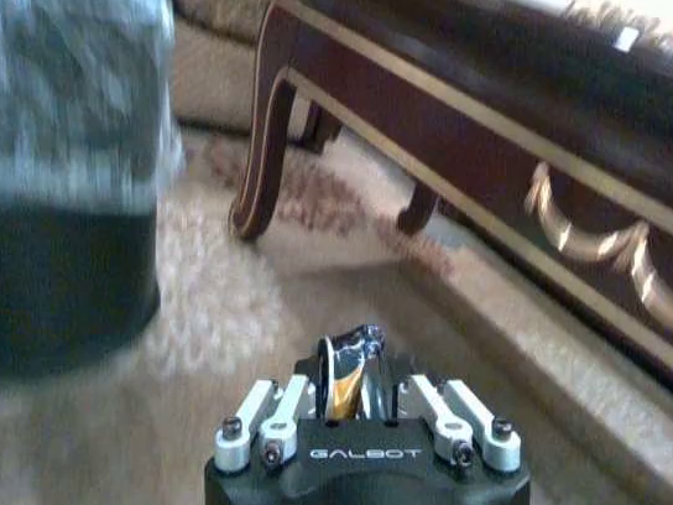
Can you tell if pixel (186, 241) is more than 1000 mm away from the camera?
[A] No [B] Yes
A

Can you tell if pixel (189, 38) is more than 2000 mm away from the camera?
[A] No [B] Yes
A

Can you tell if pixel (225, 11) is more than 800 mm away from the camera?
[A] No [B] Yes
B

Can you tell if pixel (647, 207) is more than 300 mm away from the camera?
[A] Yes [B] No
A

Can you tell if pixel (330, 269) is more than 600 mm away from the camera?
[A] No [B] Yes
B

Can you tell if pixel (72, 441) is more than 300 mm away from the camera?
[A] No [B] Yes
B

